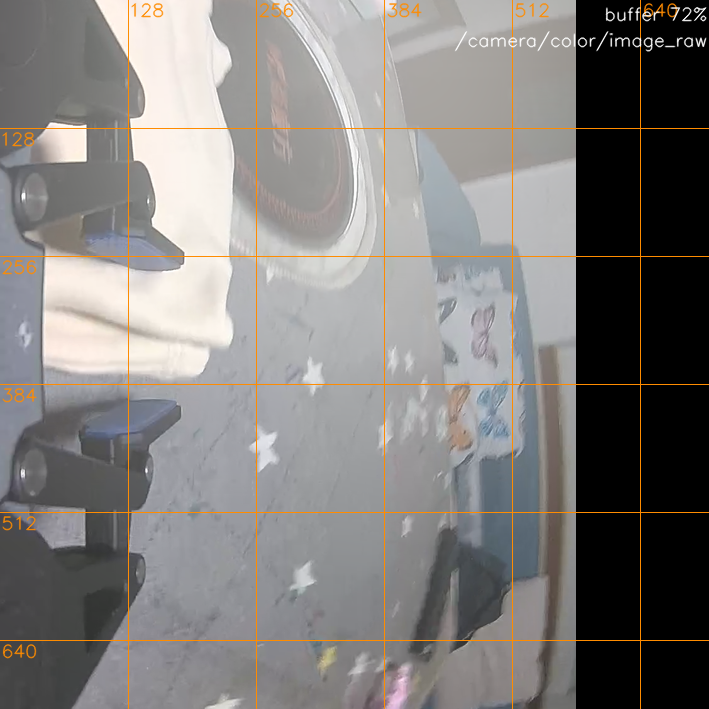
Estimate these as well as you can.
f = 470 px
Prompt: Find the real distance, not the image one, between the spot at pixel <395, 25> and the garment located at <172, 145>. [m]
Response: From the spot at pixel <395, 25> to the garment located at <172, 145> it is 2.78 m.

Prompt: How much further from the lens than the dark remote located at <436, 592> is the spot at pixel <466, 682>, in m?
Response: Along the optical axis, the spot at pixel <466, 682> is offset behind the dark remote located at <436, 592> by 0.98 m.

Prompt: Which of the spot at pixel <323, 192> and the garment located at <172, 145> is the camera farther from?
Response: Of the spot at pixel <323, 192> and the garment located at <172, 145>, the camera is farther from the spot at pixel <323, 192>.

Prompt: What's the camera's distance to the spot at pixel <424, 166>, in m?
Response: The scene depth at the spot at pixel <424, 166> is 1.26 m.

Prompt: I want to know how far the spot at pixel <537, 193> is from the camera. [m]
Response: The range from the camera to the spot at pixel <537, 193> is 1.79 m.

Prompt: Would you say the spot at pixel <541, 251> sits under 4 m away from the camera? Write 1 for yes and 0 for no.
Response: 1

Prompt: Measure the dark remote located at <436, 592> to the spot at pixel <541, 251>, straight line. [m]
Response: As the crow flies, the dark remote located at <436, 592> to the spot at pixel <541, 251> is 1.77 m.

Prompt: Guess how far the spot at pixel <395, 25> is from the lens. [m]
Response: Along the camera's viewing axis, the spot at pixel <395, 25> is 2.17 m out.

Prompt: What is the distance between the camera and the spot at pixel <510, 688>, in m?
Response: The spot at pixel <510, 688> sits 1.40 m from the camera.

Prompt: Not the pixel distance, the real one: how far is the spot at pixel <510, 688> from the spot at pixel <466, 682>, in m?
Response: The estimated distance from the spot at pixel <466, 682> to the spot at pixel <510, 688> is 0.22 m.

